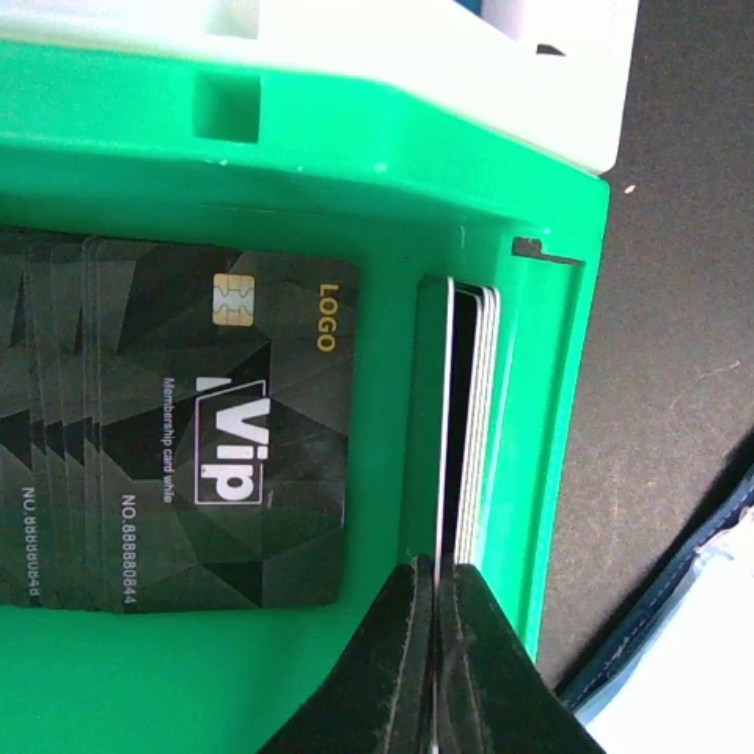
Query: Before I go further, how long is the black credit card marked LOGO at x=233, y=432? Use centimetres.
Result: 2.6cm
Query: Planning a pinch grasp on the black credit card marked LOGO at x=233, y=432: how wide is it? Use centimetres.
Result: 1.5cm
